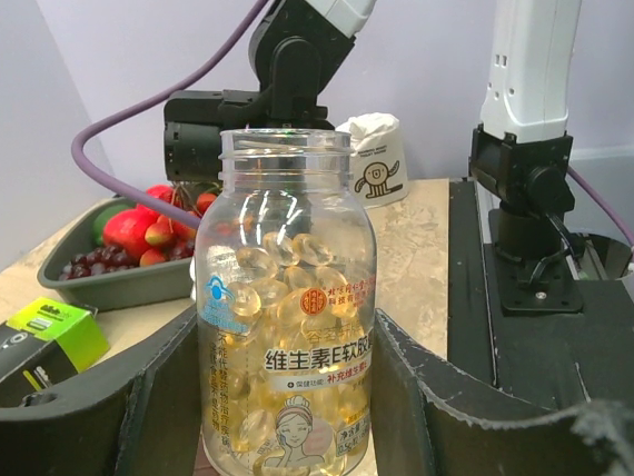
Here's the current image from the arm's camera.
Give me the depth of the bottle @ (287, 314).
11 centimeters.
how far apart the bottle @ (287, 314) and the spot at (263, 57)
25 centimeters.
Quick one: depth of the spot at (103, 151)?
92 centimeters.
Is the spot at (573, 134) in excess of 160 centimeters from the lens?
Nope.
Depth reading at the spot at (537, 209)?
41 centimeters.
How distant is the spot at (419, 309) from the spot at (573, 134)?
44 centimeters.
